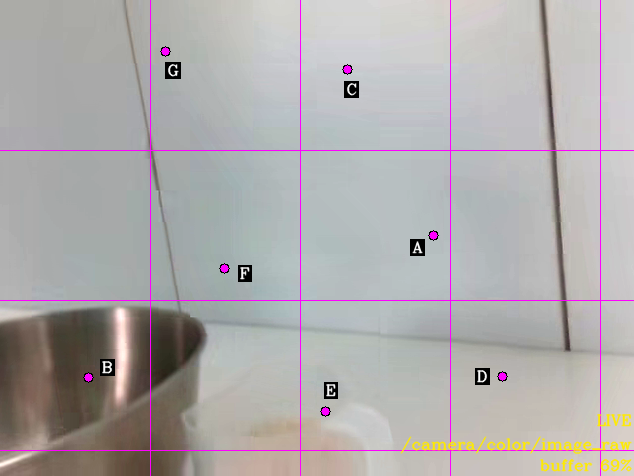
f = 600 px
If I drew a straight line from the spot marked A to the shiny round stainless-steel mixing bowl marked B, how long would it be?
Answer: I get 0.289 m.
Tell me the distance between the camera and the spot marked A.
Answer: Depth: 0.511 m.
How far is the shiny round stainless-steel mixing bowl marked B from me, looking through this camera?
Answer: The depth is 0.378 m.
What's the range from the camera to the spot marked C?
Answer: 0.515 m, roughly.
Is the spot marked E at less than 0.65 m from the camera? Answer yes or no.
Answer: Yes.
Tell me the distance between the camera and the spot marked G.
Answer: It's 0.604 m away.
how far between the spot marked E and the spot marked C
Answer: Estimated: 0.282 m.
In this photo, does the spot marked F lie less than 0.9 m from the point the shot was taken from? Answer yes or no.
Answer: Yes.
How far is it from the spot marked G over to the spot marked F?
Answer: Roughly 0.227 m in a straight line.
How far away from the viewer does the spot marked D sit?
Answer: It's about 0.451 m away.
